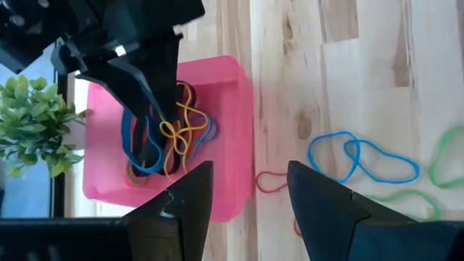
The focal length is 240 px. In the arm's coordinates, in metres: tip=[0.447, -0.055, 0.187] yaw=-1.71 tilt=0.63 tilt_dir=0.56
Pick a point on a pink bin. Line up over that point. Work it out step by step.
Pink bin: at (220, 82)
Spot straight below the gripper: (310, 164)
Error right in the picture ~ -0.118 m
Error up in the picture ~ 0.117 m
Picture right, in the arm's axes = (cos(yaw), sin(yaw)) = (cos(-1.71), sin(-1.71)) = (-0.139, -0.990)
Picture up, in the arm's axes = (-sin(yaw), cos(yaw)) = (0.990, -0.139)
Move = error right * picture right + error up * picture up = -0.118 * (-0.139, -0.990) + 0.117 * (0.990, -0.139) = (0.132, 0.101) m
New position = tip + move = (0.447, -0.055) + (0.132, 0.101) = (0.579, 0.046) m
Distance to move = sqrt(0.132**2 + 0.101**2) = 0.166 m
Lined up before moving (within 0.02 m)? 0.166 >= 0.02, so no
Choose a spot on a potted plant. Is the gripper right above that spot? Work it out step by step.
Potted plant: at (38, 116)
Spot straight below the gripper: (310, 164)
Error right in the picture ~ -0.353 m
Error up in the picture ~ 0.070 m
Picture right, in the arm's axes = (cos(yaw), sin(yaw)) = (cos(-1.71), sin(-1.71)) = (-0.139, -0.990)
Picture up, in the arm's axes = (-sin(yaw), cos(yaw)) = (0.990, -0.139)
Move = error right * picture right + error up * picture up = -0.353 * (-0.139, -0.990) + 0.070 * (0.990, -0.139) = (0.118, 0.340) m
New position = tip + move = (0.447, -0.055) + (0.118, 0.340) = (0.565, 0.285) m
Distance to move = sqrt(0.118**2 + 0.340**2) = 0.360 m
Lined up (within 0.02 m)? 0.360 >= 0.02, so no
